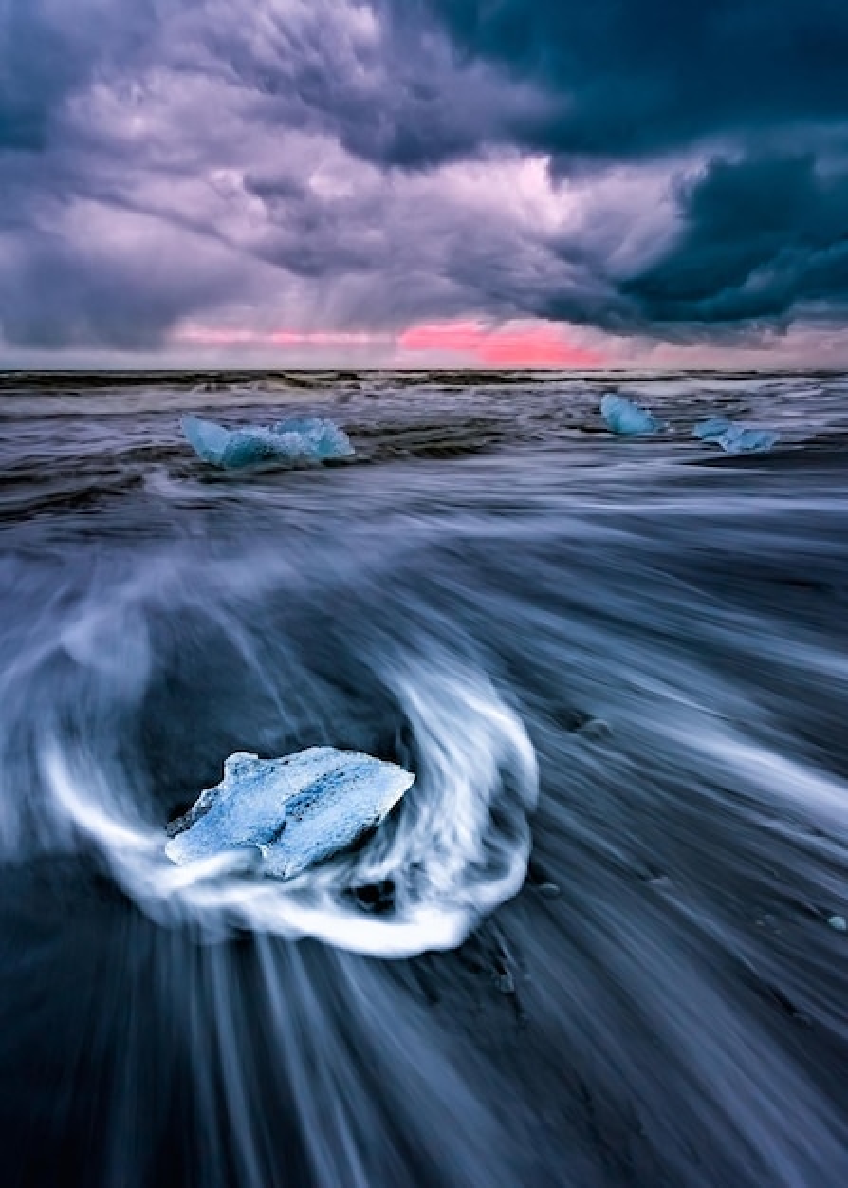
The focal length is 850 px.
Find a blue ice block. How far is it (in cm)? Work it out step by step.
Position in the image: (291, 809)
Opposite edges: (167, 841), (414, 777)
Span in the image = √((414 - 167)² + (841 - 777)²) = 255 px
Physical span ≈ 55.0 cm
Depth = focal length · physical span / span in the image = 850 · 55.0 / 255 = 183.3 cm
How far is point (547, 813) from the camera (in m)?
1.963
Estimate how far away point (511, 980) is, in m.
1.515
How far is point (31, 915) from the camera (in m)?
1.673
